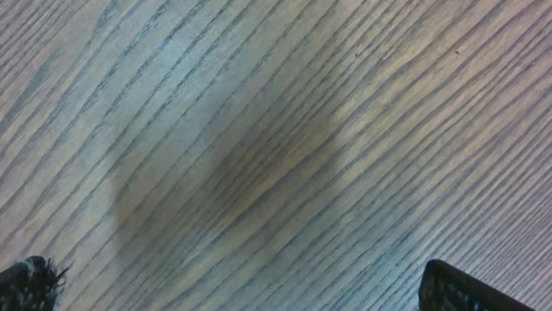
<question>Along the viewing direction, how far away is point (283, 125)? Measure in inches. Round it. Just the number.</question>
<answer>7</answer>
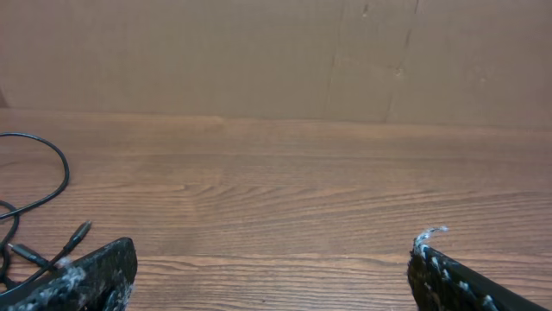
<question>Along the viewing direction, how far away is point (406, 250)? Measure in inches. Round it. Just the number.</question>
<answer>13</answer>
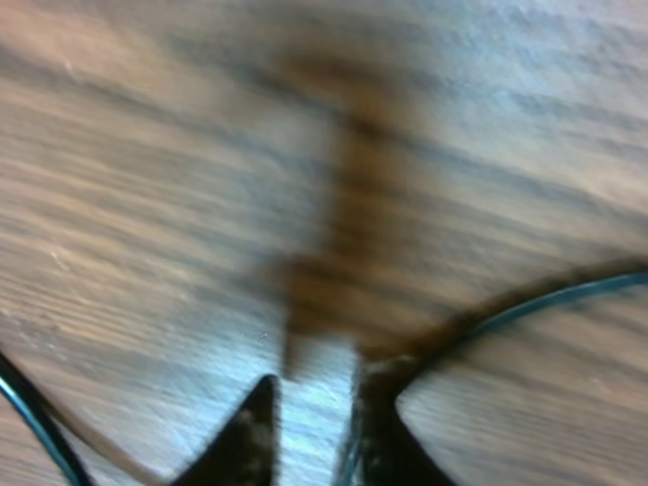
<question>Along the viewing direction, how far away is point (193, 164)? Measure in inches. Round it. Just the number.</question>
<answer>4</answer>
